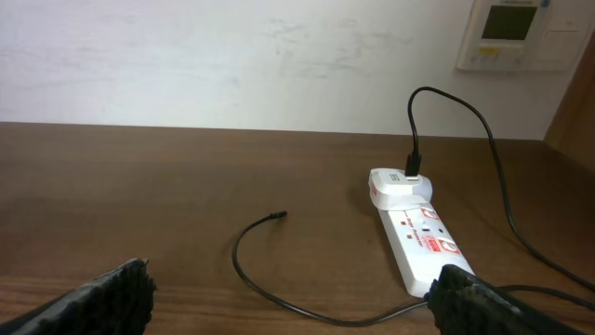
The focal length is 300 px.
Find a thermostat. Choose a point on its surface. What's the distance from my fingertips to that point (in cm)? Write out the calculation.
Where the fingertips would meet: at (294, 277), depth ≈ 9.5 cm
Thermostat: at (503, 33), depth ≈ 52.3 cm
Forward = object depth - fingertip depth = 52.3 - 9.5 = 42.8 cm
Right of the fingertips ≈ 36.6 cm
Down from the fingertips ≈ -26.7 cm
Total distance = √(forward² + right² + down²) = √(42.8² + 36.6² + (-26.7)²) = 62.3 cm
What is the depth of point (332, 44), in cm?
54.4
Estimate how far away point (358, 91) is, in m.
0.59
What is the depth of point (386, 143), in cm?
59.2
